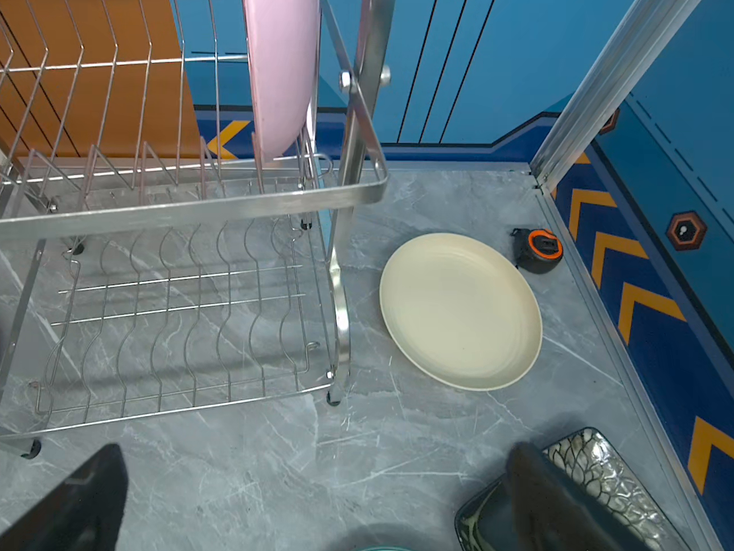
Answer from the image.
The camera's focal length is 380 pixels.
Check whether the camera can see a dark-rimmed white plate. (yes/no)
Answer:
No
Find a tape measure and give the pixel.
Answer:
(543, 250)
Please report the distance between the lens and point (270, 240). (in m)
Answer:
That's 0.522 metres.
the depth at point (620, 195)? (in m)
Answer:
It's about 0.590 metres away.
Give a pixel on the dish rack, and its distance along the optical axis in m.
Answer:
(137, 215), 0.133 metres
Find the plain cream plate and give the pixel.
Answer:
(460, 311)
